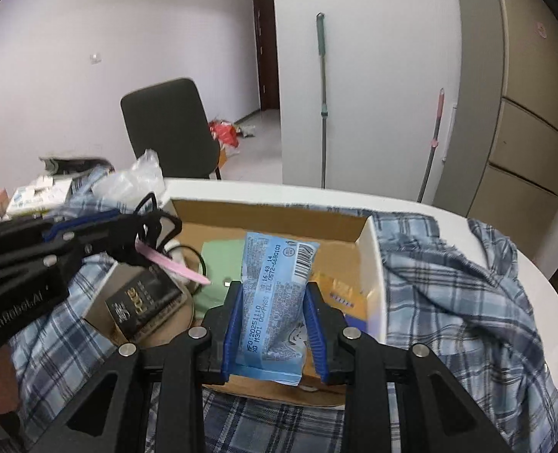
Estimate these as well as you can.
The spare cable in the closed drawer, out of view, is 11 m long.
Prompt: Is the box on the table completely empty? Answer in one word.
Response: No

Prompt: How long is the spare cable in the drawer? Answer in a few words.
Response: 11 m

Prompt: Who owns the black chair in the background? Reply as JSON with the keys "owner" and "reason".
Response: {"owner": null, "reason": "I can't tell who owns the chair from a photo."}

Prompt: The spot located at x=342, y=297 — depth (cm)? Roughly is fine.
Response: 17

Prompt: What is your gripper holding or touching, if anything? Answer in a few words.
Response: A light blue packet

